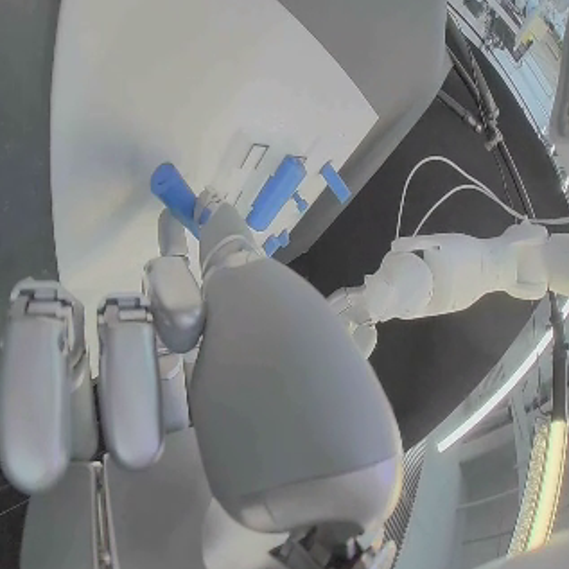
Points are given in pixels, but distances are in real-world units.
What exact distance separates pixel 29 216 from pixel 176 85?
0.087m

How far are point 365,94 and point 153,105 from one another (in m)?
0.236

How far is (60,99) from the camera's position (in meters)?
0.050

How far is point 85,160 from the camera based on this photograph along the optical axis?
2.95 inches

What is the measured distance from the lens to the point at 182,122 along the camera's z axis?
0.104 metres

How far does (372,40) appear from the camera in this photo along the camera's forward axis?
6.55 inches

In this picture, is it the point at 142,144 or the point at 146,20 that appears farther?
the point at 142,144

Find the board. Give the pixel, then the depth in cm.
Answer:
(164, 49), 7.0 cm

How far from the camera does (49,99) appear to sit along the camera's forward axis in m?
0.049

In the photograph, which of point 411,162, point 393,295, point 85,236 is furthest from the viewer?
point 411,162

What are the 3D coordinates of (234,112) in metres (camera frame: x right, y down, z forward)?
(-0.026, -0.081, 0.126)

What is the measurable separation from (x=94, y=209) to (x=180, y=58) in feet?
0.246

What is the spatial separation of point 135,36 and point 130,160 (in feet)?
0.166

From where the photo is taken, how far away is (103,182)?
0.091m

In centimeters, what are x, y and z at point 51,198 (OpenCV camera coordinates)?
(-10.5, -3.3, 7.4)

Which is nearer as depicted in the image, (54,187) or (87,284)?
(54,187)

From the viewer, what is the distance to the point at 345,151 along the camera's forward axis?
0.328 metres

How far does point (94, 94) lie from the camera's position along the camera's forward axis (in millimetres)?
60
